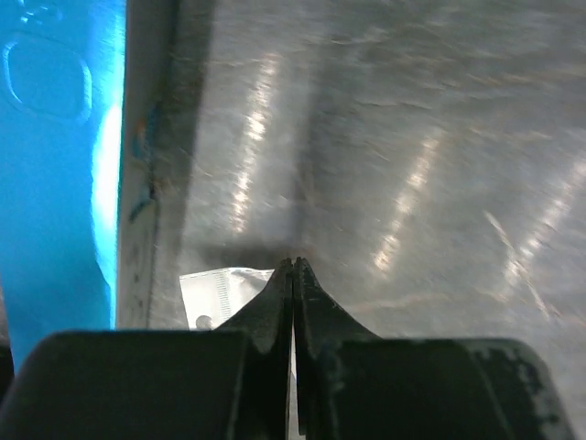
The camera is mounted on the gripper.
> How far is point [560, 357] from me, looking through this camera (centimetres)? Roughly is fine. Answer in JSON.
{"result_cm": 18}
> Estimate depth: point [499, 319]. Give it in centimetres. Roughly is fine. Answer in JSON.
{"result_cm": 17}
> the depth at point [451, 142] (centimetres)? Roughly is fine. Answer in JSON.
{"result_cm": 14}
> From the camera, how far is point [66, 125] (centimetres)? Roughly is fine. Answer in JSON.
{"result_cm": 10}
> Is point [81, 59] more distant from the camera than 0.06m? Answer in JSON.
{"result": true}
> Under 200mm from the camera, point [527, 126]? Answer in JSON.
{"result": true}
